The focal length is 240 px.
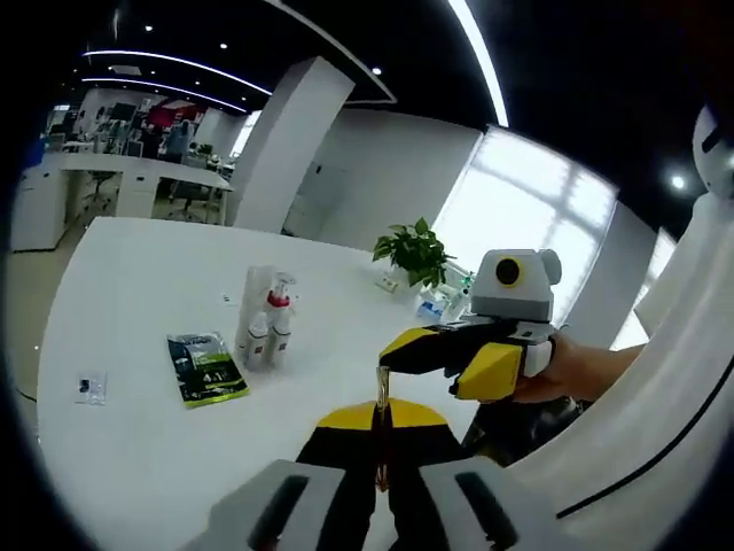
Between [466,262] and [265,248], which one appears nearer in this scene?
[265,248]

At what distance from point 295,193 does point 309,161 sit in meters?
0.429

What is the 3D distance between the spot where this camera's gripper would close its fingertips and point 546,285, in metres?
0.160

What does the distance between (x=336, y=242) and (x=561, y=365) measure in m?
3.147

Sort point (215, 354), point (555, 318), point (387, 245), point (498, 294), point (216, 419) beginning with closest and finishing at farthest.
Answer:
1. point (498, 294)
2. point (216, 419)
3. point (215, 354)
4. point (387, 245)
5. point (555, 318)

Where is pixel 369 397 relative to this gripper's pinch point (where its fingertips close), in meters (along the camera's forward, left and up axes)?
(0.329, 0.014, -0.164)

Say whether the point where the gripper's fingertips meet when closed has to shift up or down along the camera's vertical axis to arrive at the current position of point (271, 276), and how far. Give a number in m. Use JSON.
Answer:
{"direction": "up", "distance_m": 0.073}

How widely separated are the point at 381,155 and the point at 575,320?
2.971 meters

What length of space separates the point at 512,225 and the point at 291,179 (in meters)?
2.483

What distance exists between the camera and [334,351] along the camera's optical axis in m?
0.539

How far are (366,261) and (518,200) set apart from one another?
1.788 metres

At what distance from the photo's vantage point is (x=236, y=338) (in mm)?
361

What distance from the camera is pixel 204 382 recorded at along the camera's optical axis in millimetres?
282

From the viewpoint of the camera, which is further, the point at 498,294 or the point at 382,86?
the point at 382,86

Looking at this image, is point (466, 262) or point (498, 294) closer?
point (498, 294)

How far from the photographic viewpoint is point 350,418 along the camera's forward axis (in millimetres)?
89

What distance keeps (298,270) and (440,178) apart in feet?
7.279

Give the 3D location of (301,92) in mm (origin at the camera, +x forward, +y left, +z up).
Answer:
(1864, 830, 2134)

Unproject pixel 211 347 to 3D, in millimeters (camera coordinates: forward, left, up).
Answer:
(350, 296, -101)

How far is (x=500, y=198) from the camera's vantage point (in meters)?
2.167

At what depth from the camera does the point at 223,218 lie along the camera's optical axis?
2.041m

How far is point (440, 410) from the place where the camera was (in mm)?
507

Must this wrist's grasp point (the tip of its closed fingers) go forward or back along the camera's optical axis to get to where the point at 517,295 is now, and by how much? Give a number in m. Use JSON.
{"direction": "forward", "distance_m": 0.057}

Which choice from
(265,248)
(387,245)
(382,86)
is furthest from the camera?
(382,86)

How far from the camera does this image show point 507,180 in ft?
6.921

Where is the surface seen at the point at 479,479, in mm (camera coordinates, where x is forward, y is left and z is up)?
(46, -27, -51)

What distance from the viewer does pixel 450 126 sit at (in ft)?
7.706
